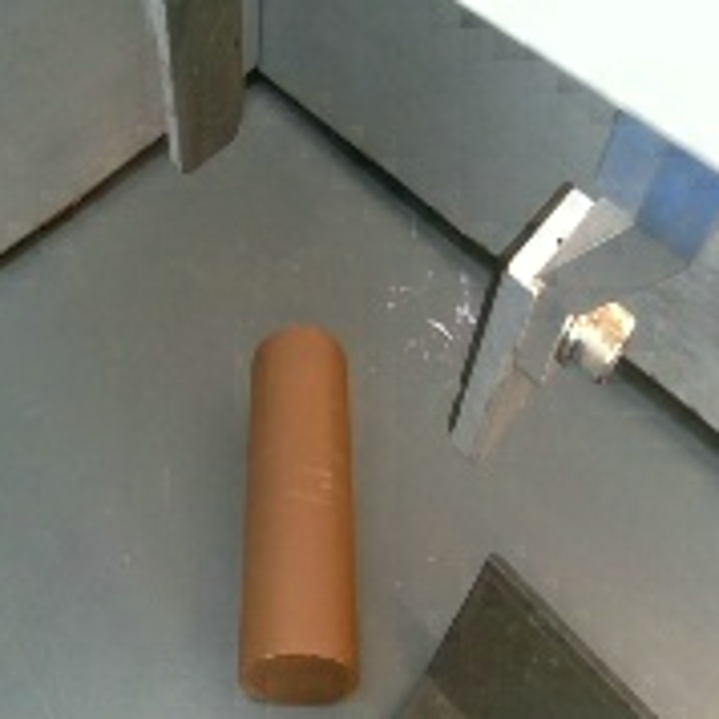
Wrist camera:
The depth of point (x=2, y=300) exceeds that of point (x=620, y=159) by 19.4 centimetres.
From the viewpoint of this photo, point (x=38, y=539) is 23.9 centimetres away.
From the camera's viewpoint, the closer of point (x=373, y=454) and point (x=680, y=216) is point (x=680, y=216).
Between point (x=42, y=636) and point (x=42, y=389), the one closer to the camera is point (x=42, y=636).
